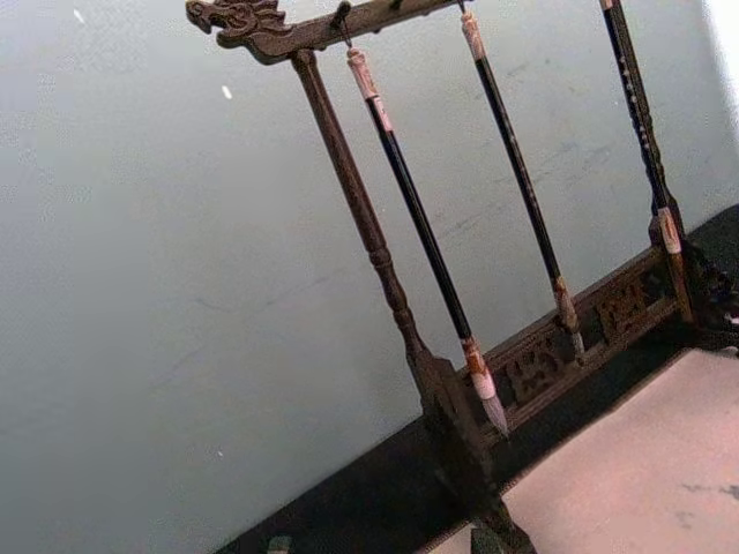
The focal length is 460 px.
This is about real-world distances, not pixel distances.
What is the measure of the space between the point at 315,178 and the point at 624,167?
36.3 cm

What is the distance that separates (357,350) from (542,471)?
19.4 centimetres

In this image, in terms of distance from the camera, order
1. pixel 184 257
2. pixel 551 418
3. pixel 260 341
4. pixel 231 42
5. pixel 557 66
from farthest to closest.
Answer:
1. pixel 557 66
2. pixel 260 341
3. pixel 184 257
4. pixel 551 418
5. pixel 231 42

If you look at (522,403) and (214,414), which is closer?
(522,403)

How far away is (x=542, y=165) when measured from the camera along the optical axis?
482mm

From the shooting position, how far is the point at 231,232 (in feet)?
1.268

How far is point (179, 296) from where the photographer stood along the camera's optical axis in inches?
14.99

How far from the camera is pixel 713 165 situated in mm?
569

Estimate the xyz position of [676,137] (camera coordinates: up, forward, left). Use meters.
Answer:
(0.159, 0.542, -0.366)

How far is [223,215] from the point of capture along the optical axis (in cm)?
38.2

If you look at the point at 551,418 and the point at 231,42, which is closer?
the point at 231,42

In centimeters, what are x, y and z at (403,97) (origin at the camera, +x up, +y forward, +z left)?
(15.9, 41.7, -3.0)

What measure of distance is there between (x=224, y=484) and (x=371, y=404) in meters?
0.155

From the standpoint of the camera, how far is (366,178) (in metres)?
0.419

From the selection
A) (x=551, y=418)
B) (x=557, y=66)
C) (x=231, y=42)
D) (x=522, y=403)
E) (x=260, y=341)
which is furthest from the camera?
(x=557, y=66)

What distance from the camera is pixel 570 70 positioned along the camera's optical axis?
0.475 metres

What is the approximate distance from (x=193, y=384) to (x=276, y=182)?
0.191 m

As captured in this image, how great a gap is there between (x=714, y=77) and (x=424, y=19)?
0.392 meters

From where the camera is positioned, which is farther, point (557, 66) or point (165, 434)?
point (557, 66)

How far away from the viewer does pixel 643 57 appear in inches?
19.87

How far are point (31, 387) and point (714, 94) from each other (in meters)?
0.777

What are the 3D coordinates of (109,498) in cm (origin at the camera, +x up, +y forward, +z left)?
(-19.6, 38.7, 22.5)

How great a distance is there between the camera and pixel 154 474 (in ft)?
1.303
